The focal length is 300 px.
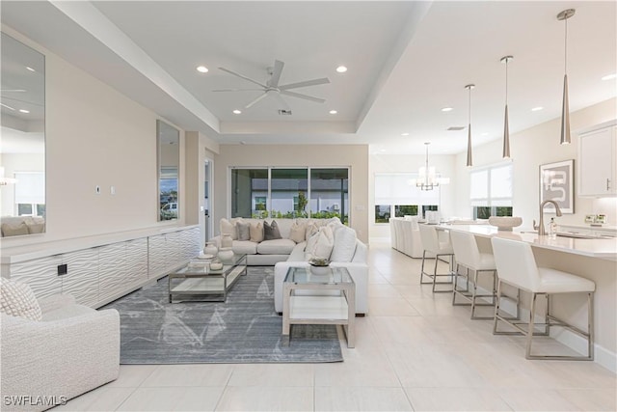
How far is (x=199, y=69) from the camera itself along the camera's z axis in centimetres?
423

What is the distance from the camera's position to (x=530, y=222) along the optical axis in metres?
6.59

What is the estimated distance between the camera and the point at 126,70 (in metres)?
3.60

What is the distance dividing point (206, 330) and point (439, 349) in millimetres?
2067

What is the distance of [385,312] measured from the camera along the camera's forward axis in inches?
132

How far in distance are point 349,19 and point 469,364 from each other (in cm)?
331

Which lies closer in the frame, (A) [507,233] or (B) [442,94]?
(A) [507,233]

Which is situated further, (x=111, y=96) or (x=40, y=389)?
(x=111, y=96)

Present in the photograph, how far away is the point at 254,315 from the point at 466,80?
13.0 feet

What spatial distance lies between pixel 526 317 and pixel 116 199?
5198 mm

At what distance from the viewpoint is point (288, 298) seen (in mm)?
2557

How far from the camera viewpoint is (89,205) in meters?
3.69

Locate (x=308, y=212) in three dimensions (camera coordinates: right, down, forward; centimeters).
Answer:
(1, 19, 838)

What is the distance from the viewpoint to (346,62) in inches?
157

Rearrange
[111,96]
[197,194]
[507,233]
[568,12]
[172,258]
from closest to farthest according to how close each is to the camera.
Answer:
[568,12]
[507,233]
[111,96]
[172,258]
[197,194]

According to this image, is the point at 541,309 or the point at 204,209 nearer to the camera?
the point at 541,309

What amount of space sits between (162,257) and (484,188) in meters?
8.35

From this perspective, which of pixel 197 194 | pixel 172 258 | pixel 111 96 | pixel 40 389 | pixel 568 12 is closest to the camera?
pixel 40 389

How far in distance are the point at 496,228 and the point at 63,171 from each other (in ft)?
17.5

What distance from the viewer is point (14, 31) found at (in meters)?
2.72

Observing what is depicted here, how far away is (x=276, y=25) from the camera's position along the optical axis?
315 centimetres

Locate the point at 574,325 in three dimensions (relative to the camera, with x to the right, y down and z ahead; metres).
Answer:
(2.23, 1.00, 2.49)

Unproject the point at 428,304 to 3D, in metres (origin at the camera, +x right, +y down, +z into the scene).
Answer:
(1.47, 1.20, 3.63)
